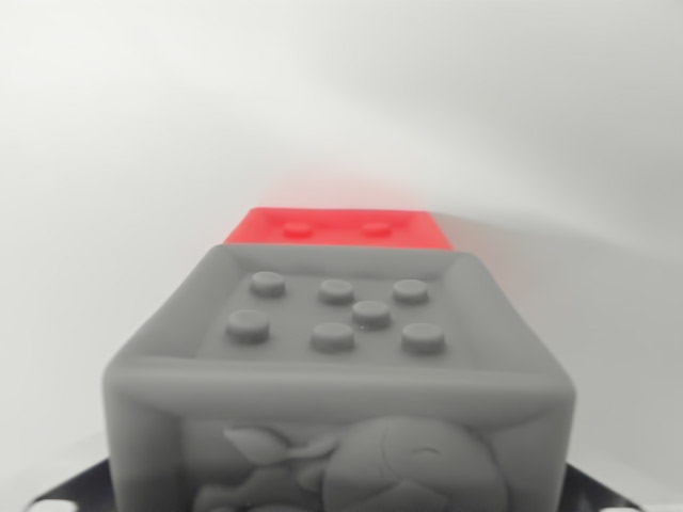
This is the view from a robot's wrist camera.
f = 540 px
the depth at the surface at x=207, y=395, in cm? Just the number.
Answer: 6.9
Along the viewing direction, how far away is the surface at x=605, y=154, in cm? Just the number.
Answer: 15.6
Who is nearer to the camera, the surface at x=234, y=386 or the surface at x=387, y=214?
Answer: surface at x=234, y=386
